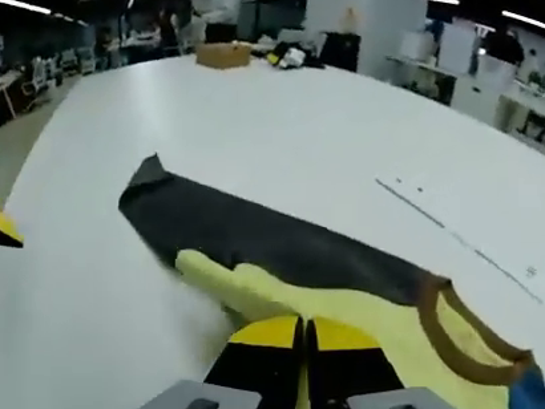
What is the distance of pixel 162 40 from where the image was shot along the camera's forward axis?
4013mm

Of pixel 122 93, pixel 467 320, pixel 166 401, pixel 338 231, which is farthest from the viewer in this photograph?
pixel 122 93

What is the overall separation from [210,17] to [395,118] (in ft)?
6.759

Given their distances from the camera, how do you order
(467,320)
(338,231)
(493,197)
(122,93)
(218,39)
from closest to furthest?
(467,320) < (338,231) < (493,197) < (122,93) < (218,39)

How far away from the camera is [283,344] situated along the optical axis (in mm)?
88

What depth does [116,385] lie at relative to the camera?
0.158 m

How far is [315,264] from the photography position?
26.2 centimetres

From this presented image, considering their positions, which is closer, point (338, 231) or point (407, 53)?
point (338, 231)

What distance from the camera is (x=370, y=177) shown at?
396mm

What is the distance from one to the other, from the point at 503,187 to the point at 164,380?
1.808ft

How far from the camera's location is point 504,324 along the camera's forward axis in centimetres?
18.5

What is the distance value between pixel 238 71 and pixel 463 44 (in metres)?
1.841

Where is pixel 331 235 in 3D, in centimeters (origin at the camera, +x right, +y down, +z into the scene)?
(6.3, 3.4, 29.6)

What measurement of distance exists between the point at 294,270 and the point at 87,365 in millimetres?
210

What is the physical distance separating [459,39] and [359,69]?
1034 millimetres

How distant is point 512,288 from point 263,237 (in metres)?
0.286

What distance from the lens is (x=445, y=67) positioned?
1751 millimetres

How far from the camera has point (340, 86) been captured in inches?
33.17

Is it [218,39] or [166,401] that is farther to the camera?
[218,39]

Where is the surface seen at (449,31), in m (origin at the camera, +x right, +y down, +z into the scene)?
(1.371, -1.355, 1.575)

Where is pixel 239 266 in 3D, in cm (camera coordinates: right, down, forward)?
(-3.0, 5.6, 25.1)

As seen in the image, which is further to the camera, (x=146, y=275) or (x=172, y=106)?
(x=172, y=106)

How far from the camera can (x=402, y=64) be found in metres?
2.466
